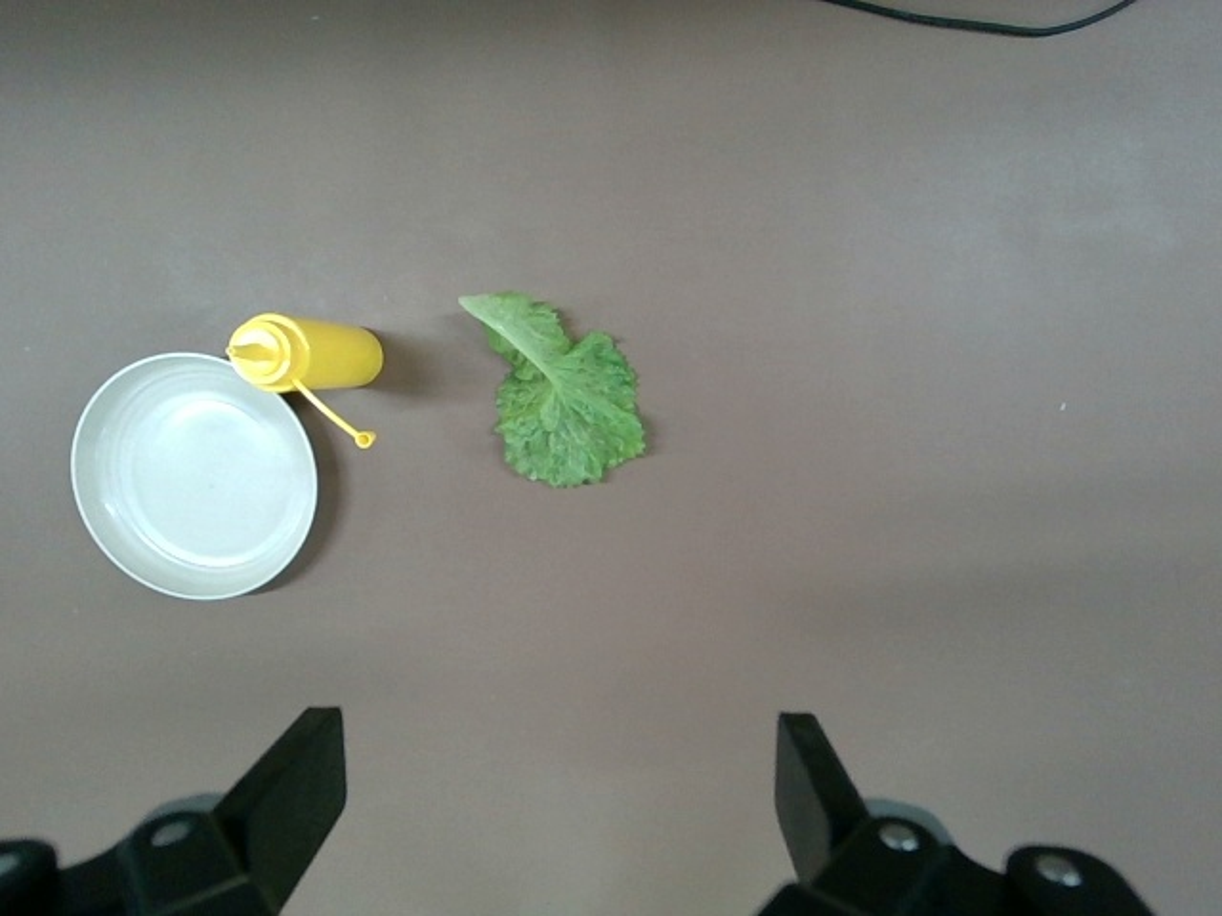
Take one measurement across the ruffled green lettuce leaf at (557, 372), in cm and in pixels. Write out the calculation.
Physical span ≈ 14.4 cm
Edges: (538, 302), (587, 482)
Apparent span = √((587 - 538)² + (482 - 302)²) = 187 px
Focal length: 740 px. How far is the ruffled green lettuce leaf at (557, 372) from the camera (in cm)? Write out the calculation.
Depth = focal length · physical span / apparent span = 740 · 14.4 / 187 = 57.0 cm
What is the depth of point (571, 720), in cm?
62.1
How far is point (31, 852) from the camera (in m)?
0.109
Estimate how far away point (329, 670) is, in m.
0.623
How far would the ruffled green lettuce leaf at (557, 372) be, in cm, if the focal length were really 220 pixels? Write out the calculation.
Depth = focal length · physical span / apparent span = 220 · 14.4 / 187 = 16.9 cm
